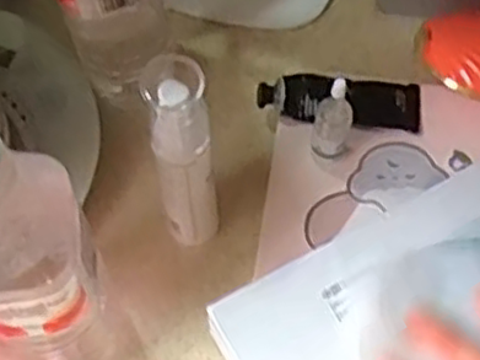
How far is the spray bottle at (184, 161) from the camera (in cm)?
42.9
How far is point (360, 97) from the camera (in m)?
0.506
